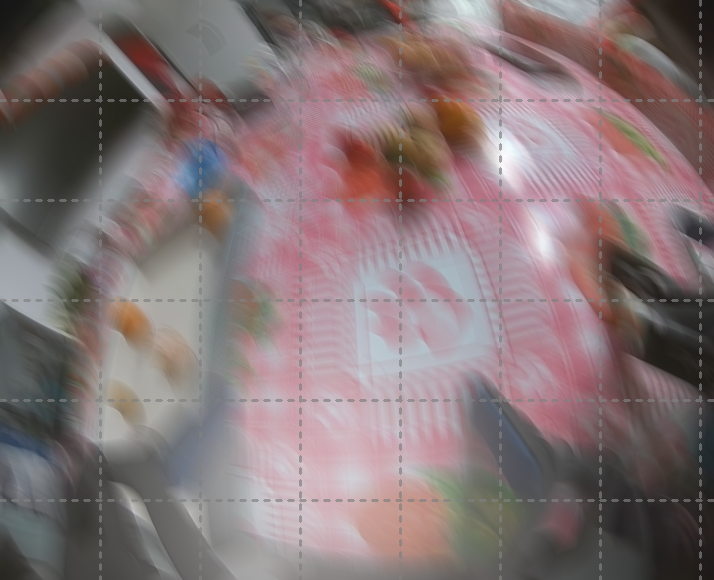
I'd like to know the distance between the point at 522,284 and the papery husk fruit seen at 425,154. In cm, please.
10.1 cm
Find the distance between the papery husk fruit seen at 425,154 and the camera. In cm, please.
15.3 cm
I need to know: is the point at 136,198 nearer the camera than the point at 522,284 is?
no
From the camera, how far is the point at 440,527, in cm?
8.5 cm
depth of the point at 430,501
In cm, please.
9.3 cm
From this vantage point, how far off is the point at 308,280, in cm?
16.8 cm
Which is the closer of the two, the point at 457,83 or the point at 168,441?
the point at 168,441
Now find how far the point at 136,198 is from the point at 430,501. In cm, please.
224.5 cm
